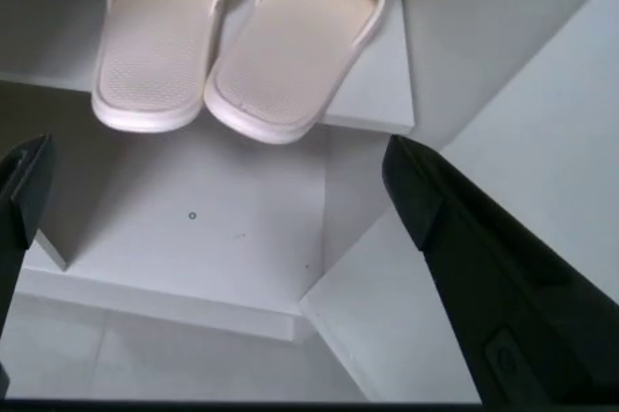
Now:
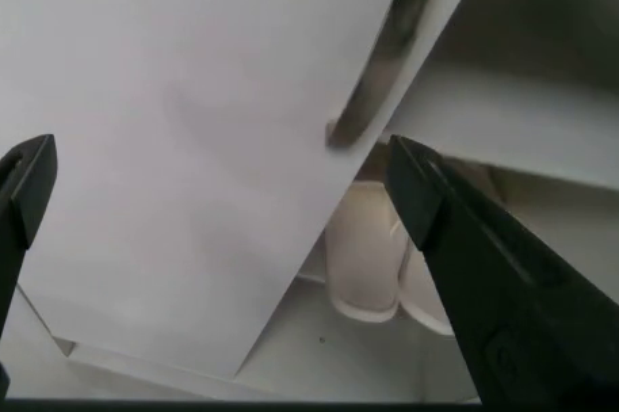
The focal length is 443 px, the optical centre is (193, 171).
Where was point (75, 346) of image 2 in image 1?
out of view
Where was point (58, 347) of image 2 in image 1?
out of view
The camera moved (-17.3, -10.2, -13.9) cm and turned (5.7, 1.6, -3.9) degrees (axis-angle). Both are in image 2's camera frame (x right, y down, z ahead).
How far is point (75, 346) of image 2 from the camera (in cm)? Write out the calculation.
In image 1: out of view, so can't triangulate
Depth by eye ≈ 60.8 cm
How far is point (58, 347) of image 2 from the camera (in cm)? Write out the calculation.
In image 1: out of view, so can't triangulate
Depth by eye ≈ 60.4 cm
